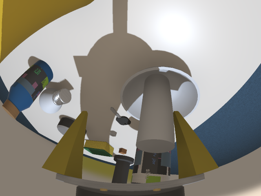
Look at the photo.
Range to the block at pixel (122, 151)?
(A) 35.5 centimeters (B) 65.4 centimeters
A
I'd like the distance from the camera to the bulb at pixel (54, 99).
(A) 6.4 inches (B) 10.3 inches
A
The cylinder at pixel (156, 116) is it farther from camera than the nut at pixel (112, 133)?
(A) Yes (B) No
B
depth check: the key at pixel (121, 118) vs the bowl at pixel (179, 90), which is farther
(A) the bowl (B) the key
B
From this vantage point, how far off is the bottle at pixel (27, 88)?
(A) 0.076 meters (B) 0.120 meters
B
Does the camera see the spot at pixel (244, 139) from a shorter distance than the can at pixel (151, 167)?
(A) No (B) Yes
A
